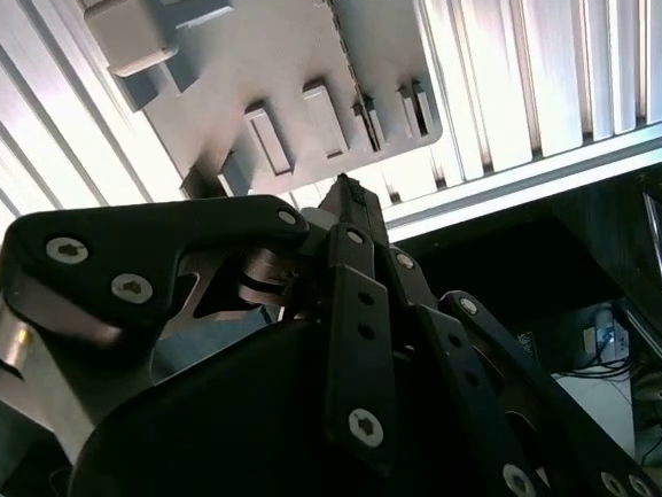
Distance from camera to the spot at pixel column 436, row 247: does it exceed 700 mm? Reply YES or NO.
YES
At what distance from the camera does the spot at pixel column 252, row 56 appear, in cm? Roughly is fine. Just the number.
32
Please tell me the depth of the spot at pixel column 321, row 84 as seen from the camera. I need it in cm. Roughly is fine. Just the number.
32
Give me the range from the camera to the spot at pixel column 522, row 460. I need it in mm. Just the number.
75
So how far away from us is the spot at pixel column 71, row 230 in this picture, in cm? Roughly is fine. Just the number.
8
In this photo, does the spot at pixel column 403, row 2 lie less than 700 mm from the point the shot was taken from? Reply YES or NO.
YES
